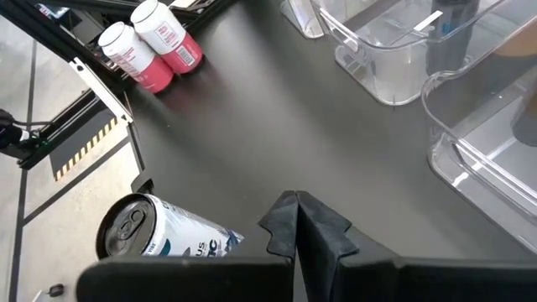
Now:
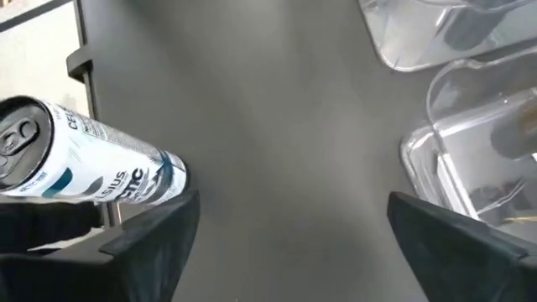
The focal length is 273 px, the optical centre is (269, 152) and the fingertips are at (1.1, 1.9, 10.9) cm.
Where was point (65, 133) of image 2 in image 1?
[163, 211]
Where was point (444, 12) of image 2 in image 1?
[409, 50]
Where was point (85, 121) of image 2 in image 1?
[171, 204]
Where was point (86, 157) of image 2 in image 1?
[178, 230]
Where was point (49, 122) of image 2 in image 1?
[152, 205]
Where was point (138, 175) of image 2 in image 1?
[213, 246]
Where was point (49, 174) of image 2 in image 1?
[156, 245]
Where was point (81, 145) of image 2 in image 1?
[173, 220]
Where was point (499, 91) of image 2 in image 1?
[491, 92]
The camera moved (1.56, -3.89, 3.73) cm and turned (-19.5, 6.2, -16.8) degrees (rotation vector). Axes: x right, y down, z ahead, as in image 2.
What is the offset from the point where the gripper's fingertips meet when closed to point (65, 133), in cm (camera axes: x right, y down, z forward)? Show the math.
Match in image 1: (163, 211)
Lens distortion: small
Without the rotation = (163, 211) rotated by (19.5, -6.2, 16.8) degrees = (127, 79)
Parallax in x = 127 - 65 = 62 px
Pixels from centre = 127 - 269 = -142 px
Depth = (focal length · move right - pixels from centre · move ahead) / parallax = (273 · 1.56 - (-142) · 3.73) / 62 = (425.88 - (-529.66)) / 62 = 955.54 / 62 = 15.4 cm
Right of the camera = (x - centre x) · depth / focal length = (65 - 269) · 15.4 / 273 = -11.5 cm
Down from the camera = (y - centre y) · depth / focal length = (133 - 152) · 15.4 / 273 = -1.1 cm
Offset = (right, down, depth) - fingertips = (-11.5, -1.1, 15.4) - (1.1, 1.9, 10.9) = (-12.6, -3.0, 4.5) cm
Between the fingers? no
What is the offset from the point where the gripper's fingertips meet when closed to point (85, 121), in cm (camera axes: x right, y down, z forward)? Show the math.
Match in image 1: (171, 204)
Lens distortion: small
Without the rotation = (171, 204) rotated by (19.5, -6.2, 16.8) degrees = (137, 74)
Parallax in x = 137 - 85 = 52 px
Pixels from centre = 137 - 269 = -132 px
Depth = (focal length · move right - pixels from centre · move ahead) / parallax = (273 · 1.56 - (-132) · 3.73) / 52 = (425.88 - (-492.36)) / 52 = 918.24 / 52 = 17.7 cm
Right of the camera ≈ -12.1 cm
Down from the camera ≈ -2.1 cm
Offset = (right, down, depth) - fingertips = (-12.1, -2.1, 17.7) - (1.1, 1.9, 10.9) = (-13.2, -4.0, 6.8) cm
Between the fingers? no
